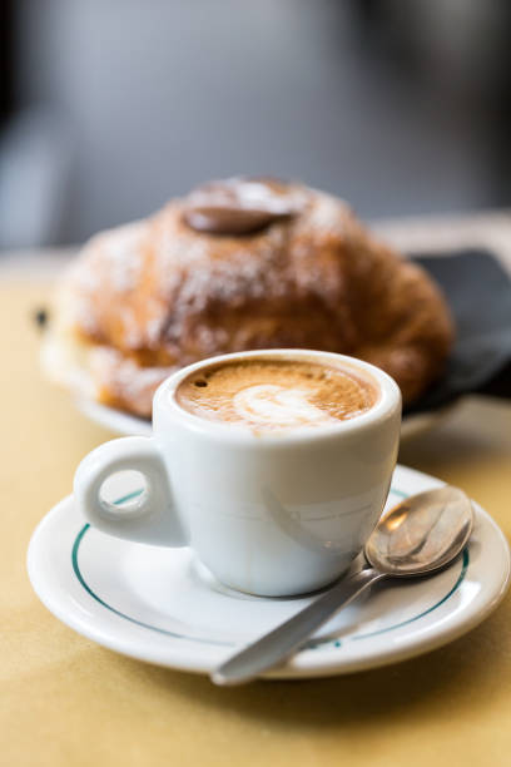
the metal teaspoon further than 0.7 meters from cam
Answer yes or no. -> No
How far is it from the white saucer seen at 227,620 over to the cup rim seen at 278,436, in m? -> About 0.048 meters
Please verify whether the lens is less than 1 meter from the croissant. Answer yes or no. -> Yes
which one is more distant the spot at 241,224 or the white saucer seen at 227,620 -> The spot at 241,224
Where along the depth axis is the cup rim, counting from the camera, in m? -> About 0.312 meters
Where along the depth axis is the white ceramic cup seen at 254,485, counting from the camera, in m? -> About 0.314 meters
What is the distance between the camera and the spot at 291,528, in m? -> About 0.321 meters
